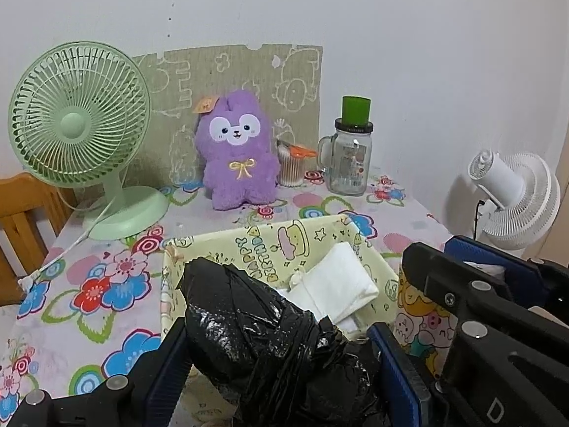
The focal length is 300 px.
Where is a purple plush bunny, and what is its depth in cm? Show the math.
Location: (233, 136)
Edge pixels: (203, 157), (269, 143)
Size in pixels = sqrt((269 - 203)^2 + (157 - 143)^2) = 67 px
Real size: about 12.1 cm
Distance = focal length * real size / size in pixels = 300 * 12.1 / 67 = 54.2 cm
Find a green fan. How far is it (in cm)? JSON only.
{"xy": [80, 107], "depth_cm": 29.5}
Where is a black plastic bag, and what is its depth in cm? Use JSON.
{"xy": [301, 385], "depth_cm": 8.7}
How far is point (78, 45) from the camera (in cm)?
25.8
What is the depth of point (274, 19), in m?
0.471
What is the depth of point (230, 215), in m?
0.519
